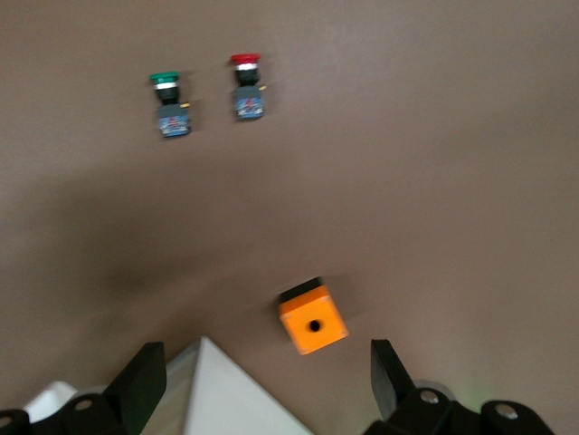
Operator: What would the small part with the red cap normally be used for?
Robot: It looks like a push-button switch, normally pressed to control an electrical circuit or machine.
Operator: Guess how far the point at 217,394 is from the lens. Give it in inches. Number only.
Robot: 18.7
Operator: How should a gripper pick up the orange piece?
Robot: Close the fingers gently on two opposite sides of its body, then lift it straight up.
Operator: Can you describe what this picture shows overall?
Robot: A plain brownish surface is seen from above, with two small button-like parts near the top, one capped in green and the other in red. An orange block with a black end and a dark round hole lies lower down. Black gripper fingers reach in from the bottom, next to part of a white angular object.
